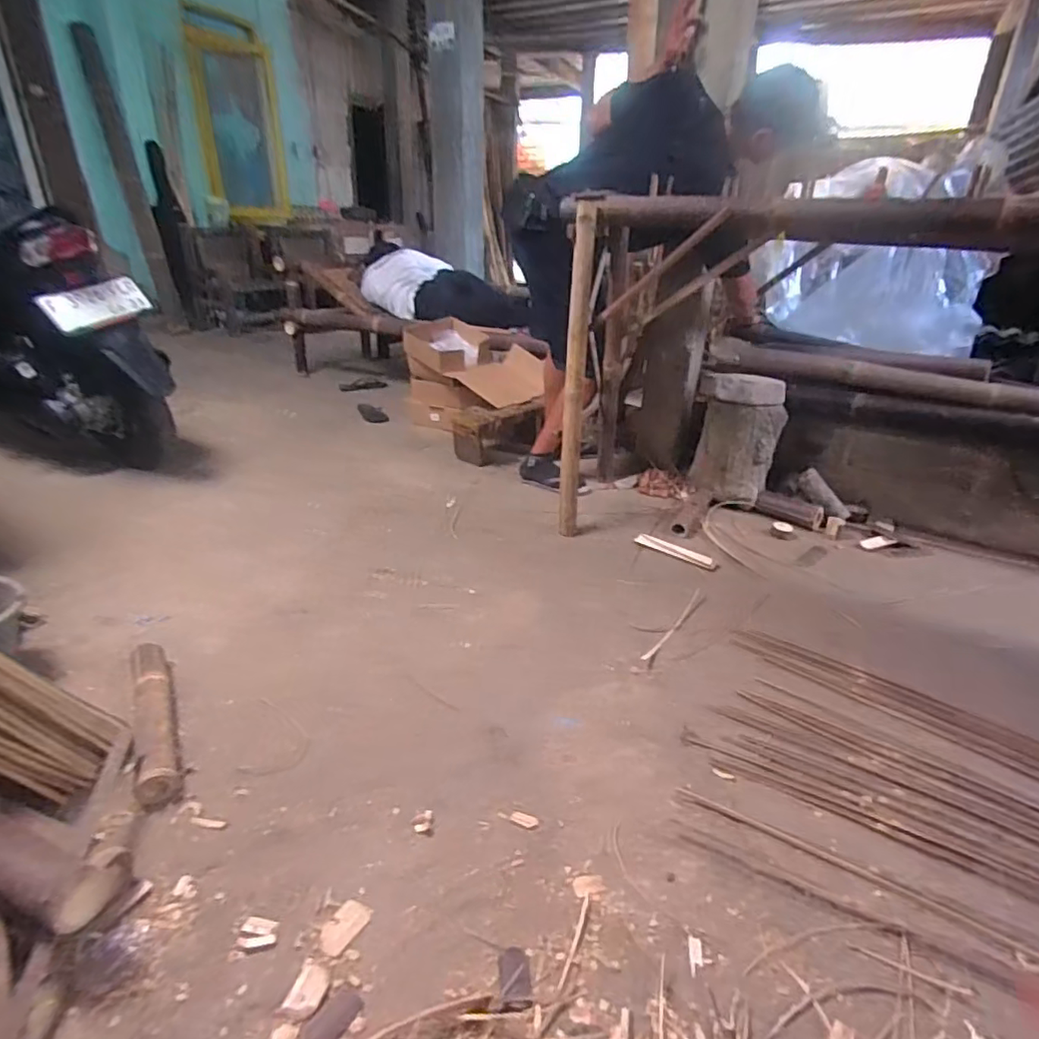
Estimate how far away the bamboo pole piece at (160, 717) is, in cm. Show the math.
Opposite edges: (153, 643), (160, 809)
Actual size ≈ 29.5 cm
Apparent size = √((160 − 153)² + (809 − 643)²) = 166 px
Focal length ≈ 590 px
Depth = focal length × actual size ÷ apparent size = 590 × 29.5 ÷ 166 = 104.8 cm
